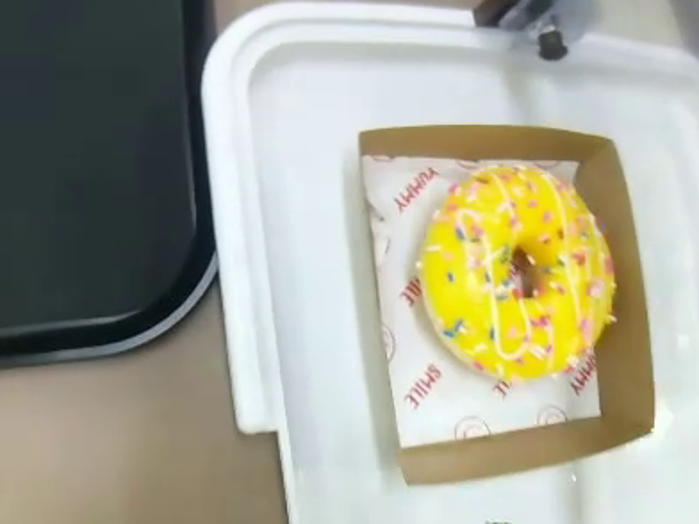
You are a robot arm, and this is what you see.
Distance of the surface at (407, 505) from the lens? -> 23.9 centimetres
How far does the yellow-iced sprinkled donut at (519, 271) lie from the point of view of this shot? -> 25.2 centimetres
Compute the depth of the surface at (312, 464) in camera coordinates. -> 23.8 centimetres
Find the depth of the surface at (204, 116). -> 24.4 centimetres
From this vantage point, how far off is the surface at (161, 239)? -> 23.4 centimetres
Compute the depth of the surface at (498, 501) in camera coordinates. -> 24.2 centimetres
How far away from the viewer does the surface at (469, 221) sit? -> 24.3 centimetres
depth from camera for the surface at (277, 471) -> 23.7 centimetres
